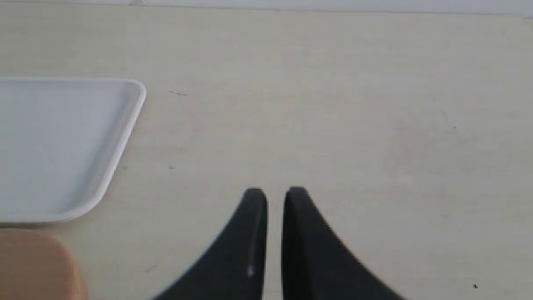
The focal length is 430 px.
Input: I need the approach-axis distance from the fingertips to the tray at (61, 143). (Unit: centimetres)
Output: 26.5 centimetres
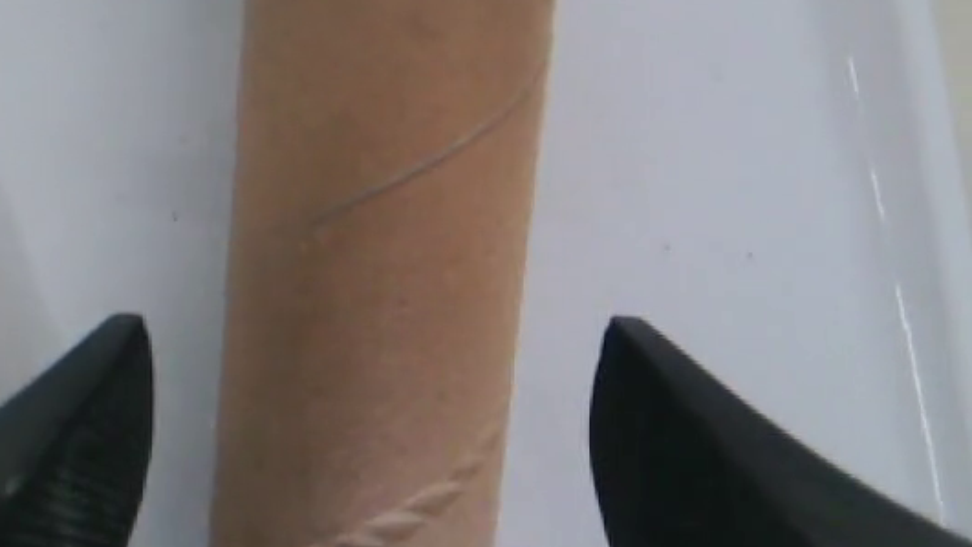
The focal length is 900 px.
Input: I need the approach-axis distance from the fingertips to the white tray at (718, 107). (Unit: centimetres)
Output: 6.4 centimetres
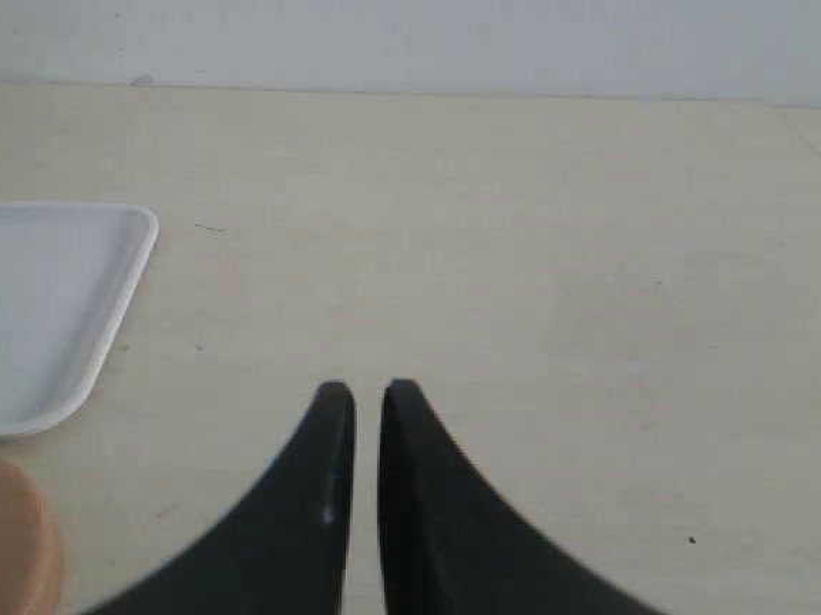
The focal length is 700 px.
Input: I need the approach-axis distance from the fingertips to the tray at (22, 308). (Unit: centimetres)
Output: 26.6 centimetres
